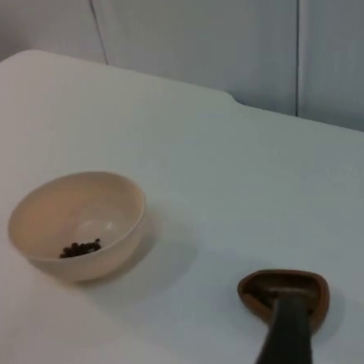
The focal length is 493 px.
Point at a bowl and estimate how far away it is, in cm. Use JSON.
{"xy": [77, 223], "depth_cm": 60.5}
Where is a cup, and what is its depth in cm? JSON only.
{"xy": [282, 289], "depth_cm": 52.2}
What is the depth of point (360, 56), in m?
0.711
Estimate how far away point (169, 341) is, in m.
0.487
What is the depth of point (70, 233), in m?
0.599
